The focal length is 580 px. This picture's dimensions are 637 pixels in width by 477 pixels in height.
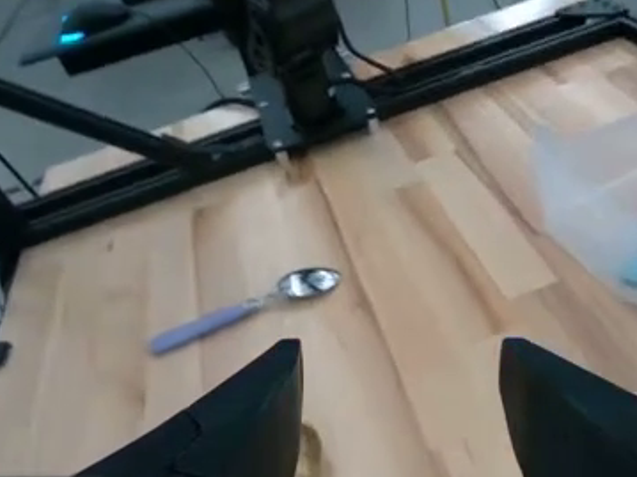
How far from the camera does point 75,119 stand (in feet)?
1.912

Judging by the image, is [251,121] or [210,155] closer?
[210,155]

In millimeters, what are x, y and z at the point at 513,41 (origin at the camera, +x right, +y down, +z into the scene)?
(234, -235, 681)

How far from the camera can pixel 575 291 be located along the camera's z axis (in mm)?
398

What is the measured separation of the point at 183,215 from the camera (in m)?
0.616

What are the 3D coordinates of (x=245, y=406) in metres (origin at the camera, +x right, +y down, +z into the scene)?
(-0.009, 0.022, 0.075)

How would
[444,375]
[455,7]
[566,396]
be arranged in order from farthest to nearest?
[455,7], [444,375], [566,396]

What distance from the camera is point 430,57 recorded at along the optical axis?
0.698m

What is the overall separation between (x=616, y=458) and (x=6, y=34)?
513.5 cm

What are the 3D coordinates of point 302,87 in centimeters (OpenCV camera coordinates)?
(-1.6, -15.9, 61.8)

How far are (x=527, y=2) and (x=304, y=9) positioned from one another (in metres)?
0.372

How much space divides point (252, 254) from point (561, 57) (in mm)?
421

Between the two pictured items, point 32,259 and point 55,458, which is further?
point 32,259

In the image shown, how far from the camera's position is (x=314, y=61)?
0.608 m

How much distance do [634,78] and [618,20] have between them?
0.104 metres

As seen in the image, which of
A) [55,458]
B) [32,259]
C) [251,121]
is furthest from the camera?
[251,121]

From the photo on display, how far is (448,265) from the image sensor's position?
1.487 feet

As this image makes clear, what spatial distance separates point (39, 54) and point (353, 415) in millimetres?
898

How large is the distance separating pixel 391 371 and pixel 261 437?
0.332 meters

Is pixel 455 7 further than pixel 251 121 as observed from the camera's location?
Yes

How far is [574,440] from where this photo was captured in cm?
7.6

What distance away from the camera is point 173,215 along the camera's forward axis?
62.2 centimetres

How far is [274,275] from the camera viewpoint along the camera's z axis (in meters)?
0.503
